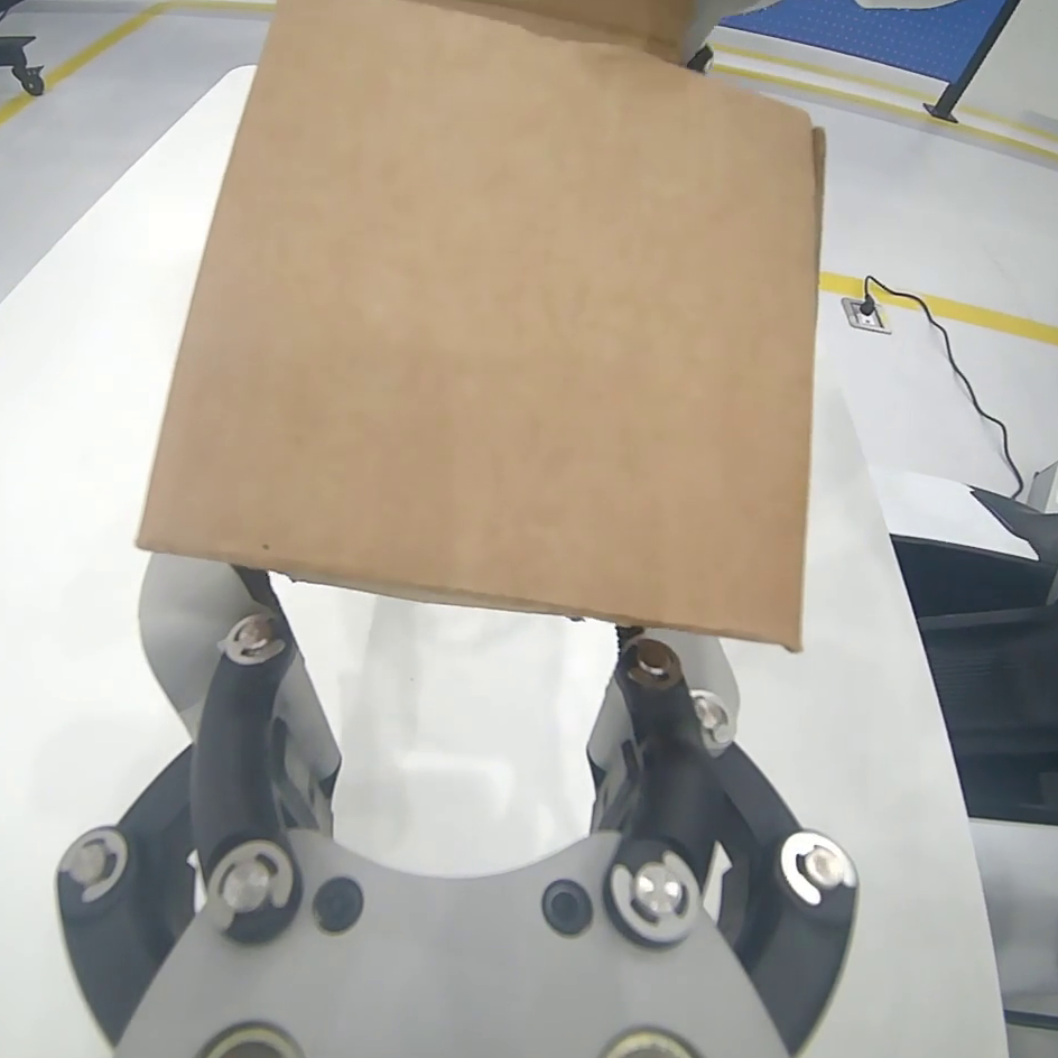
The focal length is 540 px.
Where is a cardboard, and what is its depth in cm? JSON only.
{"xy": [497, 343], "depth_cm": 7.4}
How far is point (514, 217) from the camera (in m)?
0.077
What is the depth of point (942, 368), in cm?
135.2
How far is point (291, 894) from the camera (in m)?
0.058
